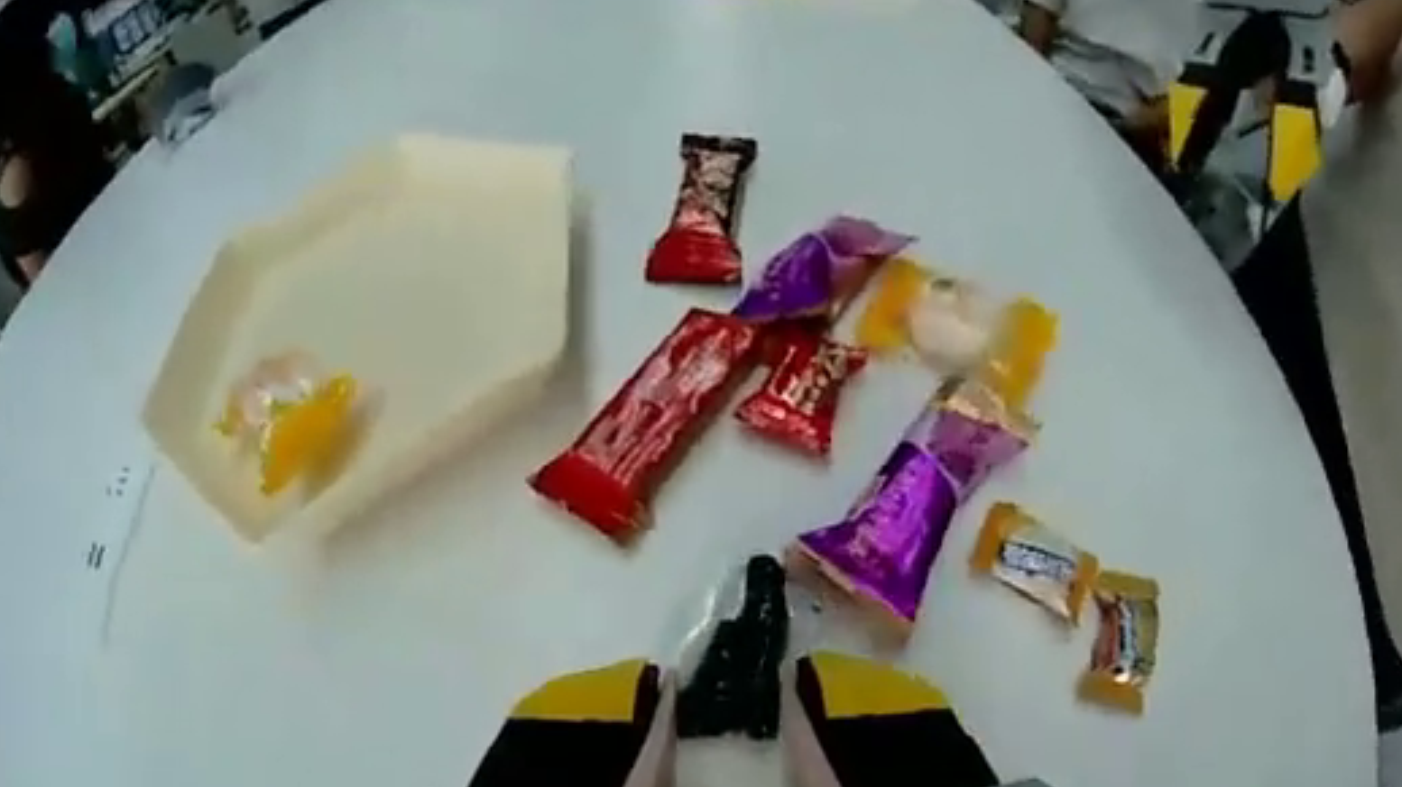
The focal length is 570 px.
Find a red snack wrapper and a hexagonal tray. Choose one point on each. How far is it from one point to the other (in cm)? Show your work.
Red snack wrapper: pixel (604, 480), depth ≈ 16.0 cm
Hexagonal tray: pixel (412, 271), depth ≈ 22.6 cm
Offset in the image plane ≈ 12.9 cm
Depth offset = 22.6 - 16.0 = 6.6 cm
Distance = sqrt(offset in the image plane^2 + depth offset^2) = sqrt(12.9^2 + 6.6^2) = 14.5 cm
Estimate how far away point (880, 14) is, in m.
0.413
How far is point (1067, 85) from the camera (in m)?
0.344
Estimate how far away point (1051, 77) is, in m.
0.351
